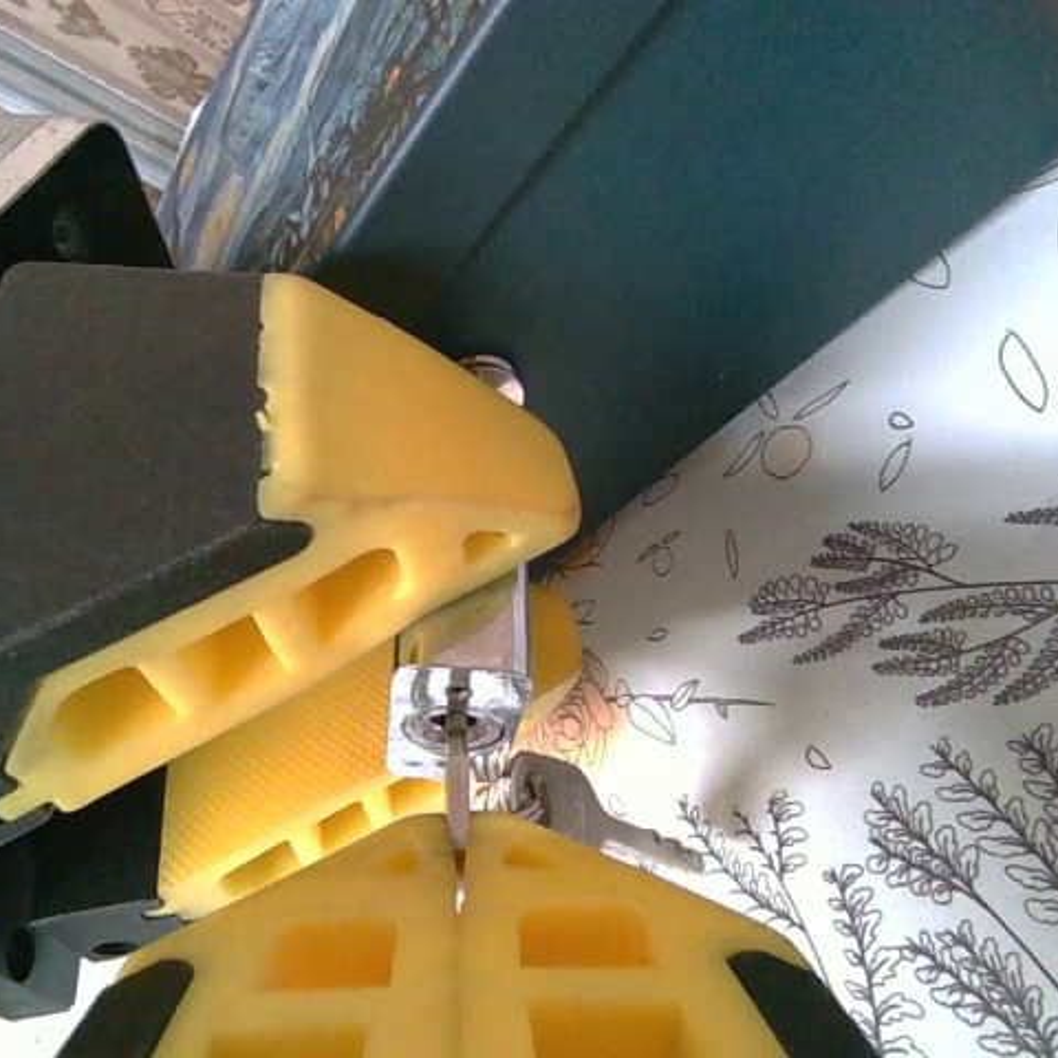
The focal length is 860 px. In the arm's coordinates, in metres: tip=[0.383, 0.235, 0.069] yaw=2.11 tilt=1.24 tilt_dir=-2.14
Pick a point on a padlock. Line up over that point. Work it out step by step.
Padlock: at (459, 710)
Going straight down, the gripper lands at: (458, 856)
Gap right in the picture ≈ 0.002 m
Gap up in the picture ≈ 0.015 m
Picture right, in the arm's axes = (cos(yaw), sin(yaw)) = (cos(2.11), sin(2.11)) = (-0.513, 0.858)
Picture up, in the arm's axes = (-sin(yaw), cos(yaw)) = (-0.858, -0.513)
Move = gap right * picture right + gap up * picture up = 0.002 * (-0.513, 0.858) + 0.015 * (-0.858, -0.513) = (-0.014, -0.006) m
Goal = tip + move = (0.383, 0.235) + (-0.014, -0.006) = (0.369, 0.229) m
Distance to move = sqrt((-0.014)^2 + (-0.006)^2) = 0.015 m
Lined up already (within 0.02 m)? 0.015 < 0.02, so yes
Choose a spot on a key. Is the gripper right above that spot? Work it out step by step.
Key: at (457, 799)
Going straight down, the gripper lands at: (458, 856)
Gap right in the picture ≈ 0.004 m
Gap up in the picture ≈ 0.005 m
Picture right, in the arm's axes = (cos(yaw), sin(yaw)) = (cos(2.11), sin(2.11)) = (-0.513, 0.858)
Picture up, in the arm's axes = (-sin(yaw), cos(yaw)) = (-0.858, -0.513)
Move = gap right * picture right + gap up * picture up = 0.004 * (-0.513, 0.858) + 0.005 * (-0.858, -0.513) = (-0.006, 0.001) m
Goal = tip + move = (0.383, 0.235) + (-0.006, 0.001) = (0.377, 0.236) m
Distance to move = sqrt((-0.006)^2 + 0.001^2) = 0.006 m
Lined up (within 0.02 m)? 0.006 < 0.02, so yes
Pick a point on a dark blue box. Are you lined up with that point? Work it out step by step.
Dark blue box: at (772, 199)
Going straight down, the gripper lands at: (458, 856)
Gap right in the picture ≈ 0.048 m
Gap up in the picture ≈ 0.073 m
Picture right, in the arm's axes = (cos(yaw), sin(yaw)) = (cos(2.11), sin(2.11)) = (-0.513, 0.858)
Picture up, in the arm's axes = (-sin(yaw), cos(yaw)) = (-0.858, -0.513)
Move = gap right * picture right + gap up * picture up = 0.048 * (-0.513, 0.858) + 0.073 * (-0.858, -0.513) = (-0.087, 0.004) m
Goal = tip + move = (0.383, 0.235) + (-0.087, 0.004) = (0.296, 0.239) m
Distance to move = sqrt((-0.087)^2 + 0.004^2) = 0.087 m
Lined up (within 0.02 m)? 0.087 >= 0.02, so no
